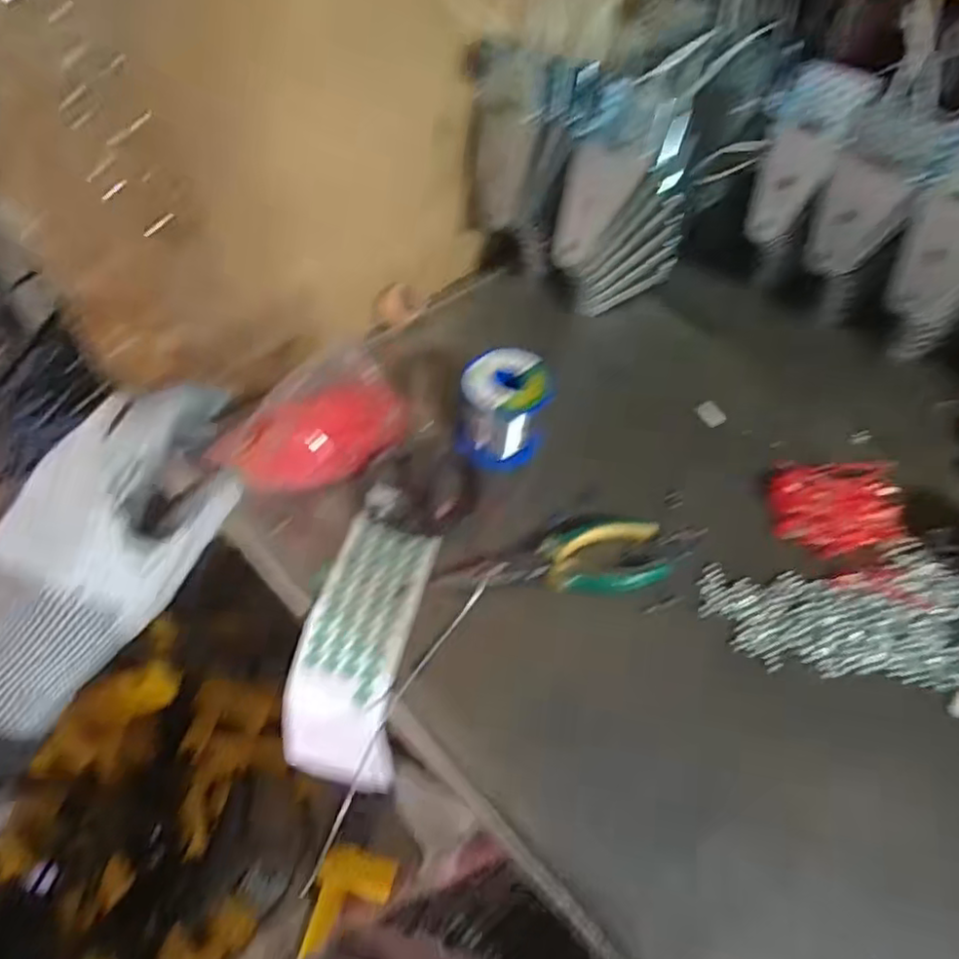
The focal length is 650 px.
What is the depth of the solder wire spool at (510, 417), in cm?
49.4
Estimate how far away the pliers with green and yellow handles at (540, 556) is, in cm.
45.7
